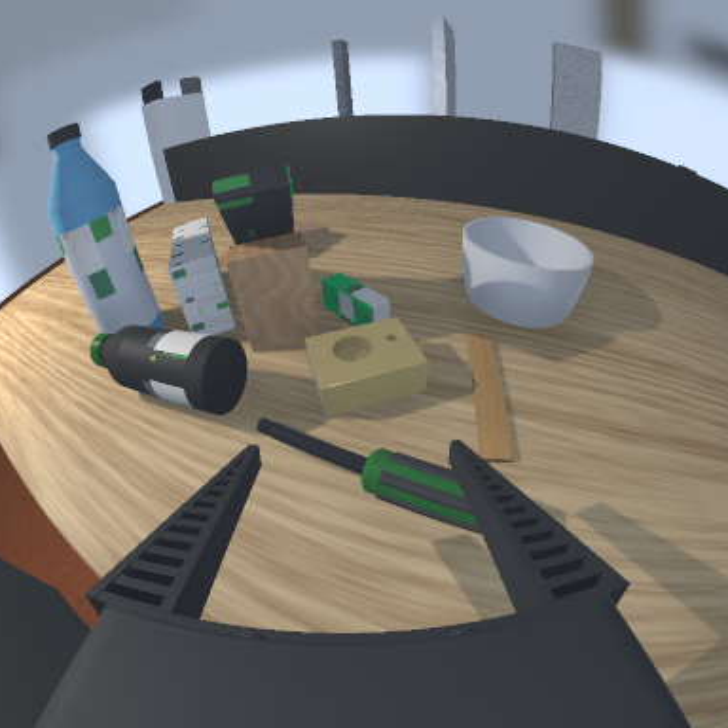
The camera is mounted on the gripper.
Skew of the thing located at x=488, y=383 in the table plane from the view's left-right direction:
82°
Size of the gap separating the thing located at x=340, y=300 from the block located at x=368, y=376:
0.5in
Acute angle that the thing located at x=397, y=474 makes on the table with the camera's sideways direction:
25°
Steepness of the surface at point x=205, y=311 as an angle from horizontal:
90°
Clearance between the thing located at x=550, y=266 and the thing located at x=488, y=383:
1.1in
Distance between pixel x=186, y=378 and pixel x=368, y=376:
4.3in
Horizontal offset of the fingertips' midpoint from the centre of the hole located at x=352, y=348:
3.9in
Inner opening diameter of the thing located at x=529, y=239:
4.6in
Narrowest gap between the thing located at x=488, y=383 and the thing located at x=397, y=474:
0.9in
